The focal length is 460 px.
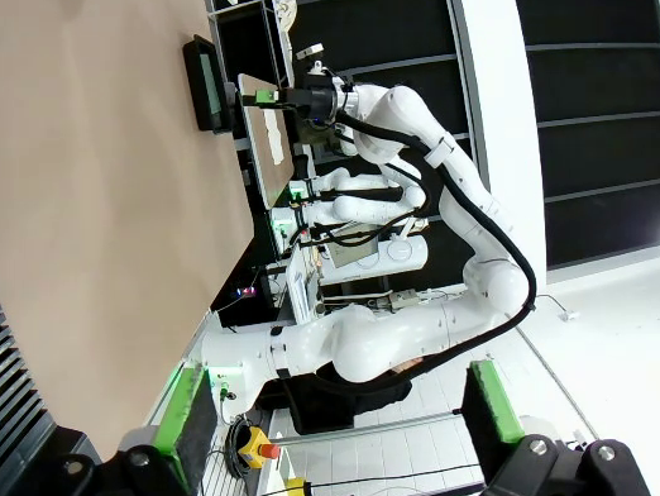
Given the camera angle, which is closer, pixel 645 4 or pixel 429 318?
pixel 429 318

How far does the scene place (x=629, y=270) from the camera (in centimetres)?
472.1

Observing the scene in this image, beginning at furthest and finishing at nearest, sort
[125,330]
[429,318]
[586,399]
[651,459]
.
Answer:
[586,399], [651,459], [429,318], [125,330]

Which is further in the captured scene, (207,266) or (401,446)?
(401,446)

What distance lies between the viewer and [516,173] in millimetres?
4498

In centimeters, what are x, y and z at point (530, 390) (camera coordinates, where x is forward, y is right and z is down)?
(337.1, 163.0, 116.5)

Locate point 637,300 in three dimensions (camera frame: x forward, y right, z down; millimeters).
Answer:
(4100, 3283, 567)

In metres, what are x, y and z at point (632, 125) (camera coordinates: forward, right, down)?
(4.462, 3.582, -1.448)

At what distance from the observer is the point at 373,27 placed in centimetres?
433.7

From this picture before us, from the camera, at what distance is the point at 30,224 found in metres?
0.31

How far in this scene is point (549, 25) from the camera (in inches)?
163.04

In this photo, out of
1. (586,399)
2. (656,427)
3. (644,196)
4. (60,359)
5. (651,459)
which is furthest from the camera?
(644,196)

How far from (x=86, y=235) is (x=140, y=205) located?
133 millimetres

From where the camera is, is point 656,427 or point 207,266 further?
point 656,427

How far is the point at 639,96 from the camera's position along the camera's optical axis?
14.265ft

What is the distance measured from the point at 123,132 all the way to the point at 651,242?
623.4 centimetres

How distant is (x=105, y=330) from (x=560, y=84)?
16.932 ft

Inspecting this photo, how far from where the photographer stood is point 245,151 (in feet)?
6.98

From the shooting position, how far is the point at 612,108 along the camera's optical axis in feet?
14.46

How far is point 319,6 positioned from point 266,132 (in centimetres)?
278.4

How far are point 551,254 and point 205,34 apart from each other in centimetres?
502.7

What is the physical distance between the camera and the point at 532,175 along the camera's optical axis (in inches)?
177.60

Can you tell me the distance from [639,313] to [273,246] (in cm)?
393.8
